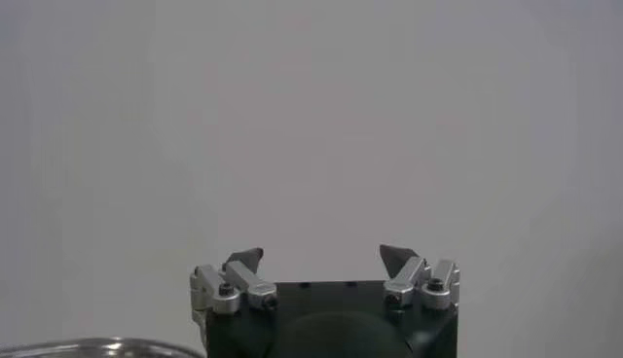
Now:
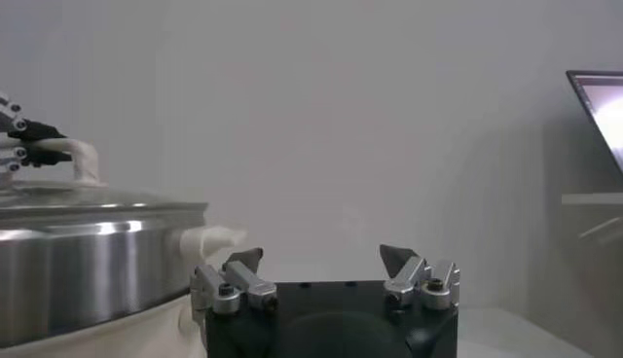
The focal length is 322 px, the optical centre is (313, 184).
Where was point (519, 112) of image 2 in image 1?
out of view
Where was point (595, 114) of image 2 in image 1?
out of view
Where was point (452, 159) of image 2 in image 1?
[550, 283]
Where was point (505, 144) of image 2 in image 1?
out of view
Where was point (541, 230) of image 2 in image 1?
out of view
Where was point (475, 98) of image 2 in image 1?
[582, 204]
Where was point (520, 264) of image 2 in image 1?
out of view
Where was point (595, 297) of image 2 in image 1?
out of view
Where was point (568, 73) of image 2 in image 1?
out of view
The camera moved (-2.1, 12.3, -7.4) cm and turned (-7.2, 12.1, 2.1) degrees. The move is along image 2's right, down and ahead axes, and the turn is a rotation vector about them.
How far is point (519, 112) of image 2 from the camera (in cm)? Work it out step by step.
In image 1: out of view, so can't triangulate
Depth ≈ 63.9 cm
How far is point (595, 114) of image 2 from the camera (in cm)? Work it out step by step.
In image 1: out of view, so can't triangulate
Depth ≈ 55.1 cm
